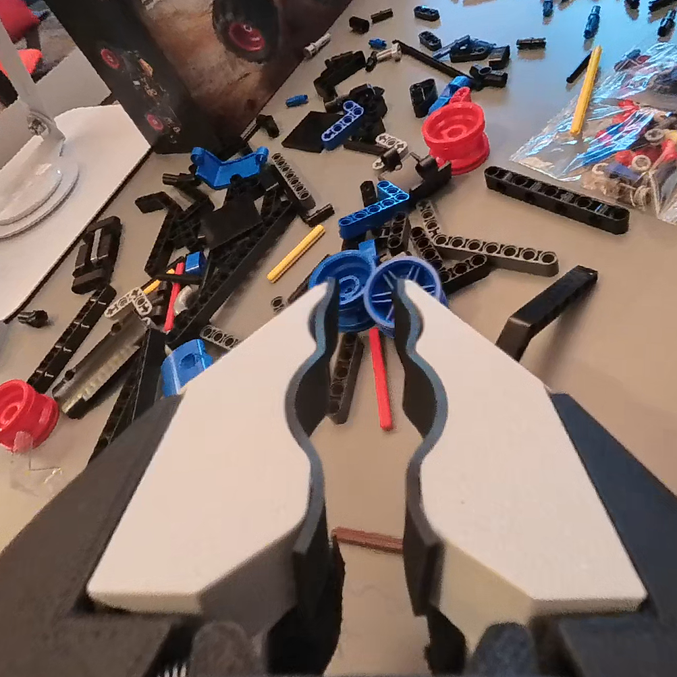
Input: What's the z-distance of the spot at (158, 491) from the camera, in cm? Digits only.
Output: 7.8
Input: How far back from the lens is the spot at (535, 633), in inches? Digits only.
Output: 2.4
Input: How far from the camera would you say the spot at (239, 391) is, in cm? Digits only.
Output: 9.7
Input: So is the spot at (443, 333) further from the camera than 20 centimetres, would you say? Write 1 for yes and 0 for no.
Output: 0
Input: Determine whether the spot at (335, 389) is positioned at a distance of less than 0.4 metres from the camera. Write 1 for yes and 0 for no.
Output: 1
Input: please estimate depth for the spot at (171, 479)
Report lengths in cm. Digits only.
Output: 8.0
